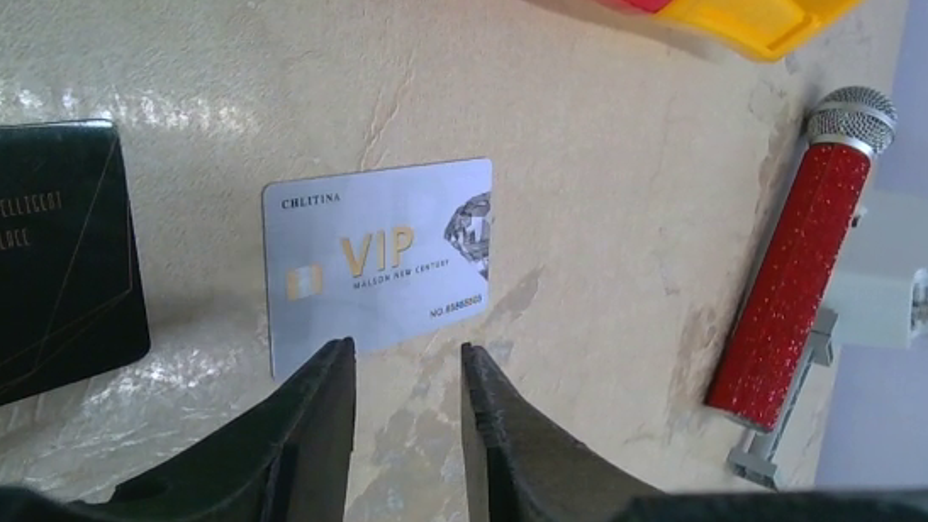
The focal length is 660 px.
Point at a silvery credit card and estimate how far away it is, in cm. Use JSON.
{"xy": [375, 256], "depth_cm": 19.2}
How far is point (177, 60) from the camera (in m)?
0.141
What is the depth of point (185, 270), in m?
0.151
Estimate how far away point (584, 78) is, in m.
0.249
